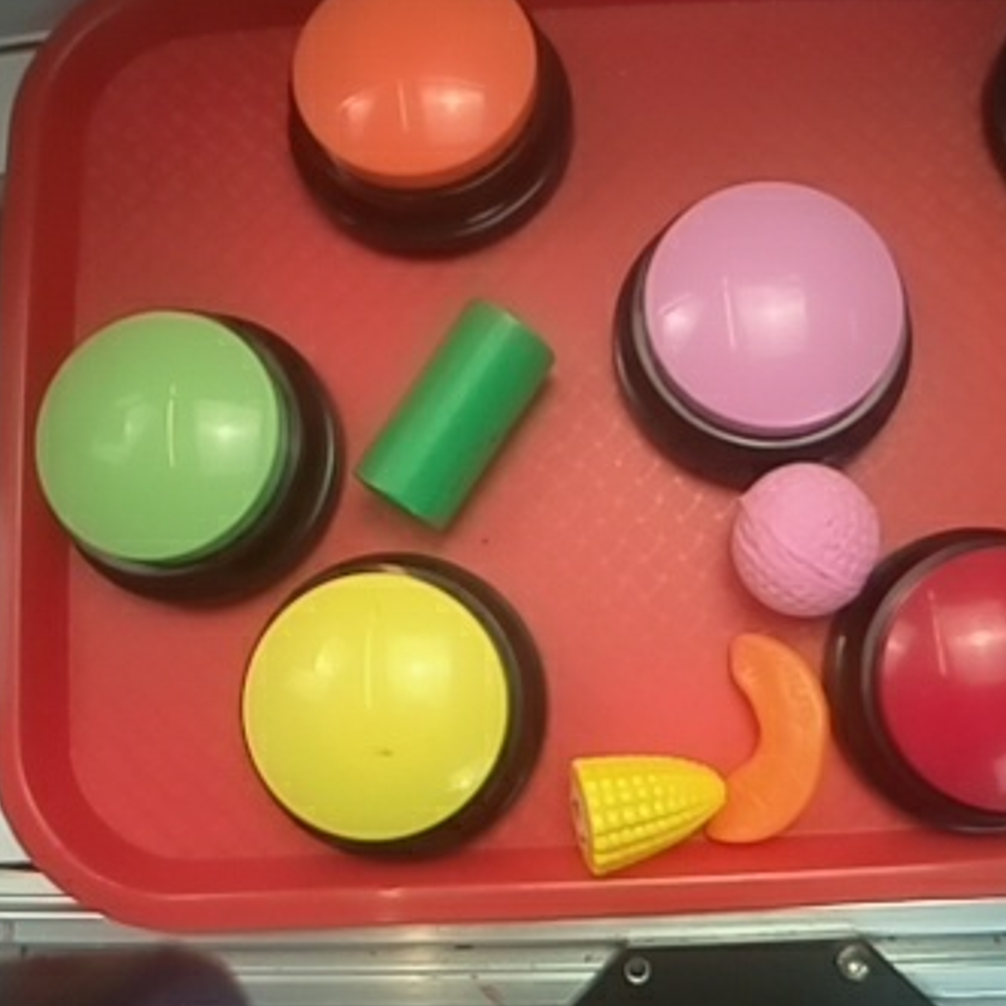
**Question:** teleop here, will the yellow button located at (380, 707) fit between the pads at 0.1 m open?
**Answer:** yes

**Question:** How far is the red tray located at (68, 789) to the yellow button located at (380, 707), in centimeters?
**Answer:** 10.9 cm

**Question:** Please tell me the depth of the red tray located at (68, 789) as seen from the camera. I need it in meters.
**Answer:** 0.287 m

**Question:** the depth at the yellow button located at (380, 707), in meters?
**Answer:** 0.257 m

